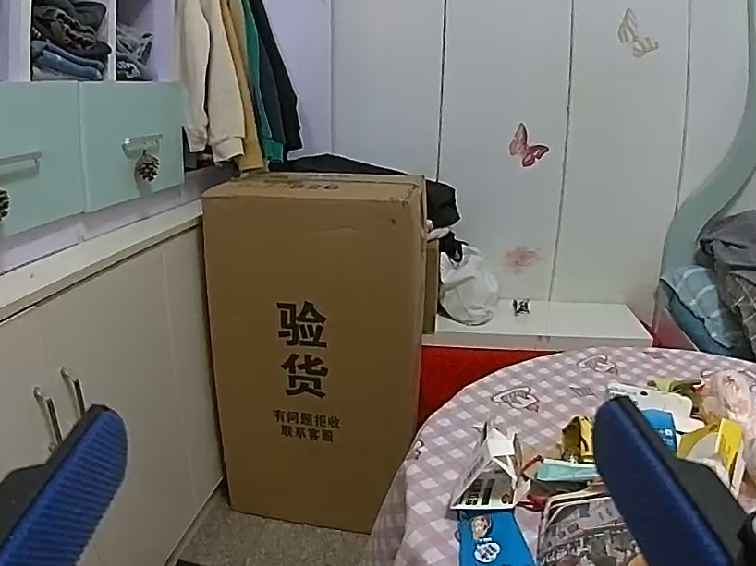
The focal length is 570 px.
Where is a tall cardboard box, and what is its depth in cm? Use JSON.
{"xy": [313, 264], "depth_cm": 112.7}
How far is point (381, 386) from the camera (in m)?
1.180
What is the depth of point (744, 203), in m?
1.561
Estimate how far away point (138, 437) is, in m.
0.964
